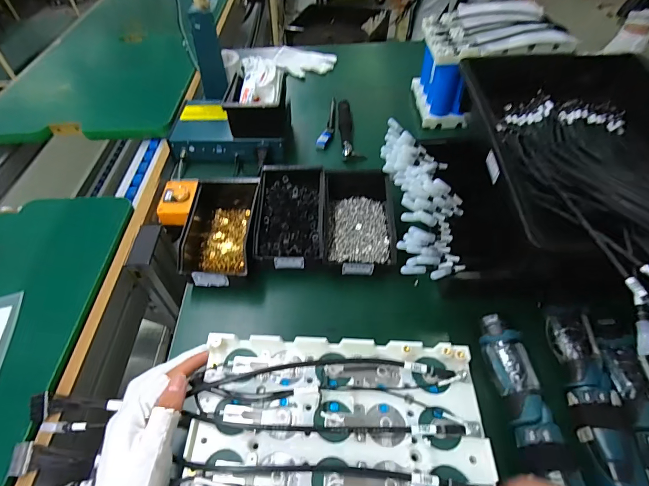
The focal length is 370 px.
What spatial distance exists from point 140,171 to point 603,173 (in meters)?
0.752

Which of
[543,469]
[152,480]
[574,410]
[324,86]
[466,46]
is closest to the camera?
[152,480]

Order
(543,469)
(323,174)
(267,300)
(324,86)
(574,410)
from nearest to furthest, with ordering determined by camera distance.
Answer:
(543,469), (574,410), (267,300), (323,174), (324,86)

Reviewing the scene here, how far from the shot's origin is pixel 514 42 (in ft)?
2.276

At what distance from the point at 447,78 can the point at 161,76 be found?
63.80 inches

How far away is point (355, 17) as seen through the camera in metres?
2.132

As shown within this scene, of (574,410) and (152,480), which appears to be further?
(574,410)

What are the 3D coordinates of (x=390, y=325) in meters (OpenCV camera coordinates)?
(0.095, 0.123, 0.555)

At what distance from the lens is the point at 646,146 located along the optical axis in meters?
0.619

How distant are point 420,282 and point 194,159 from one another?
0.496m

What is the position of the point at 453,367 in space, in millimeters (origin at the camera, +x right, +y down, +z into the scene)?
(111, 109, 333)

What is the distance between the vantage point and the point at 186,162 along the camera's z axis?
721 millimetres

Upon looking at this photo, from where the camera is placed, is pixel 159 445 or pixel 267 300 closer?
pixel 159 445

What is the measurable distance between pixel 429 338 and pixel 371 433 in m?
0.264

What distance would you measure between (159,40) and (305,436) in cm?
197.8

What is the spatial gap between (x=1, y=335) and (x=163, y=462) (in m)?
0.356

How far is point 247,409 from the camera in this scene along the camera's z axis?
30.6 centimetres

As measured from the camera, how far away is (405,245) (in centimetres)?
46.9

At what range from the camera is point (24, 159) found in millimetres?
852

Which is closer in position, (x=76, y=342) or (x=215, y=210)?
(x=76, y=342)

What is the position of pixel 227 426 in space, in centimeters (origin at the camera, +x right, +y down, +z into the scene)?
(-8.2, 15.3, 29.7)

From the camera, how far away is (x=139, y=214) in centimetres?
60.1

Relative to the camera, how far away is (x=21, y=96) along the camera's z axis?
0.890 meters
